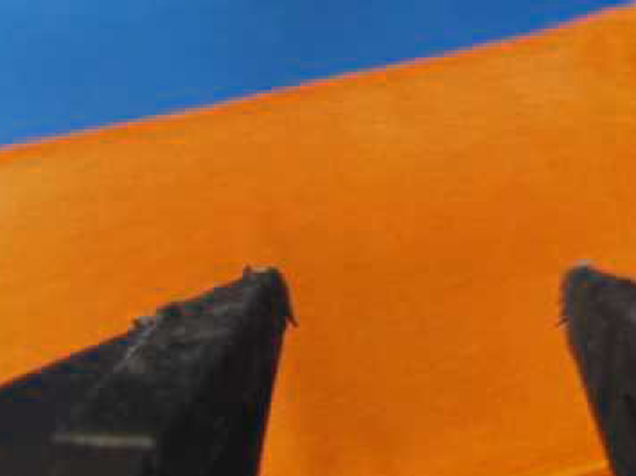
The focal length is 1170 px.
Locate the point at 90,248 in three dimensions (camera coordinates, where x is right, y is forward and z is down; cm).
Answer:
(-6.8, 35.1, 0.3)

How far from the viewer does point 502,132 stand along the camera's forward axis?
1.212ft

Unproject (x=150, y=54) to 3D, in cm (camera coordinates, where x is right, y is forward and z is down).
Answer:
(-5.6, 39.3, -6.1)

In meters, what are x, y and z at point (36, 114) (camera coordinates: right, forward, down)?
(-0.092, 0.384, -0.040)

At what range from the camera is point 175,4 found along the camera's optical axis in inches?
15.85

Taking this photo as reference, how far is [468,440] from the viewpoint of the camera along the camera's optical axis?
0.327 m

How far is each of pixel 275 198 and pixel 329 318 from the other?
43mm

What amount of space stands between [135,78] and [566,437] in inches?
7.13

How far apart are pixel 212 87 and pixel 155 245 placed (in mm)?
63

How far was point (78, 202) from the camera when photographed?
359 mm

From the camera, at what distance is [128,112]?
38.2 centimetres

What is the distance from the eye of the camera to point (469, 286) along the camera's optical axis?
1.137ft

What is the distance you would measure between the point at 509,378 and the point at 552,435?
0.020m

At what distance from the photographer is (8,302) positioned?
1.132ft

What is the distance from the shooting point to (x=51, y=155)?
36.9 centimetres

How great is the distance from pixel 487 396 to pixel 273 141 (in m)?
0.105

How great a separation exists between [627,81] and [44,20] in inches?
7.76

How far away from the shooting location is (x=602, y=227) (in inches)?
13.90
